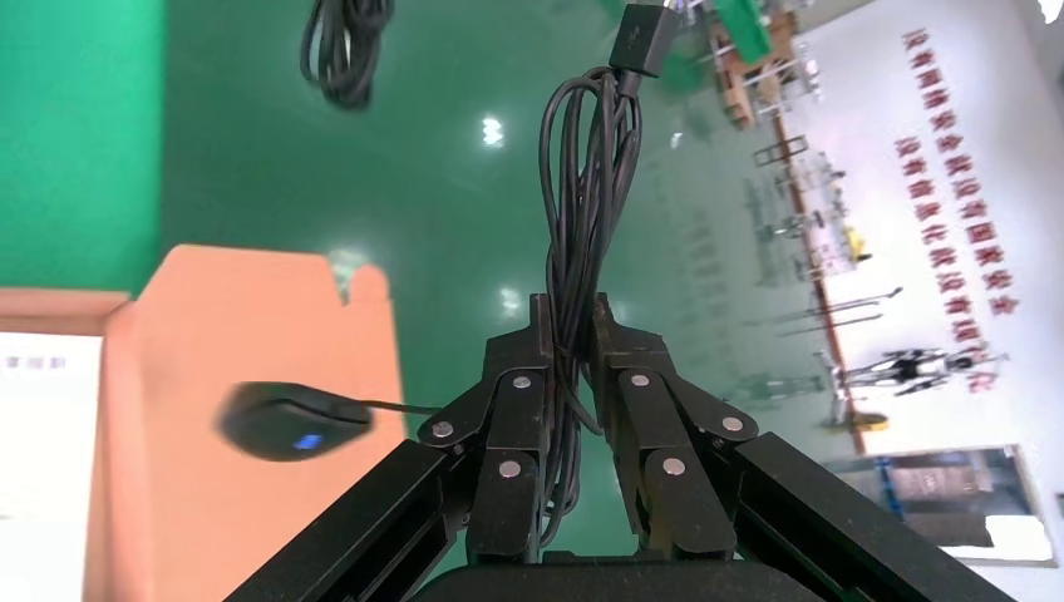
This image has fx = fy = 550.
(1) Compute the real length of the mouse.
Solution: 15.3 centimeters end to end.
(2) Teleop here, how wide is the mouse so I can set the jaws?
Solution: 7.1 centimeters
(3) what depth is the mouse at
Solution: It's roughly 51.0 centimeters from the lens.
